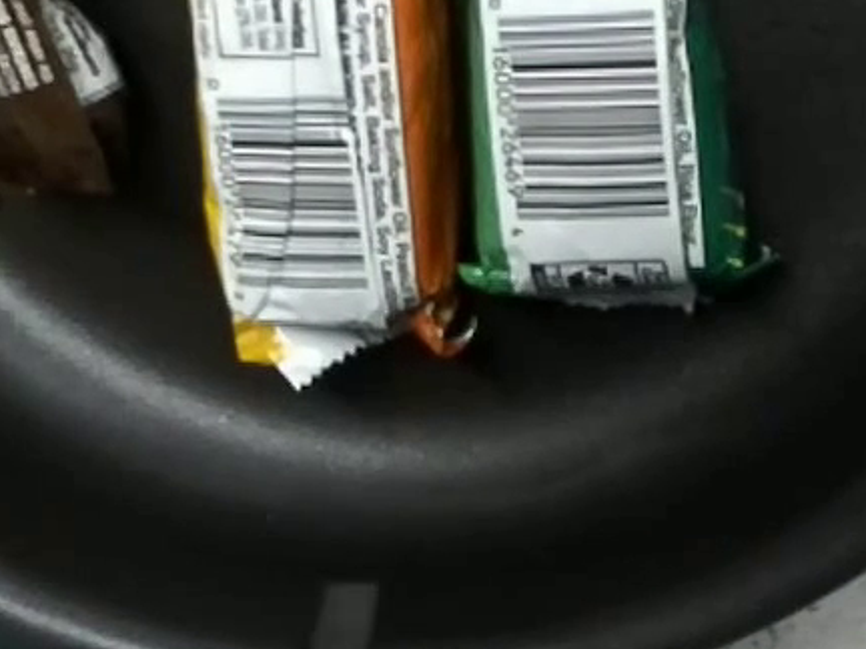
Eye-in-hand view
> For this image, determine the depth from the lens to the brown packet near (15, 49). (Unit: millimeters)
Roughly 237 millimeters.
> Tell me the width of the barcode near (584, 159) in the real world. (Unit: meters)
0.023 meters
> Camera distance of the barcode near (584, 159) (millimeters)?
Approximately 225 millimeters.
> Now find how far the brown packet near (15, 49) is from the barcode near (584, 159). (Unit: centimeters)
Just about 9.4 centimeters.
